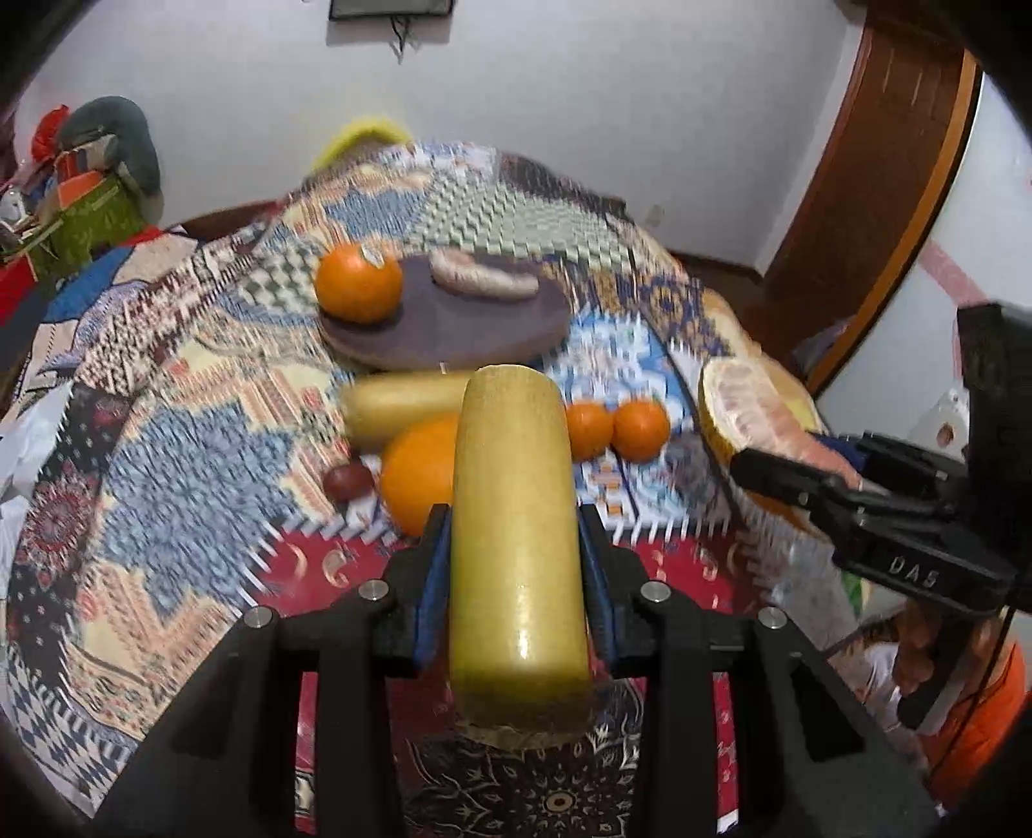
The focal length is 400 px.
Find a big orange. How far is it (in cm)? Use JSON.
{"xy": [356, 278], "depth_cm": 23.7}
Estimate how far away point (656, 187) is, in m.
1.481
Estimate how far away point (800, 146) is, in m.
1.295
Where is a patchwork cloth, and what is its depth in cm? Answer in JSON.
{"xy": [180, 507], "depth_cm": 14.3}
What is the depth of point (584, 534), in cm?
10.5
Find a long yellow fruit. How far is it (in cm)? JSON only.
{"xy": [521, 670], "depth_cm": 7.4}
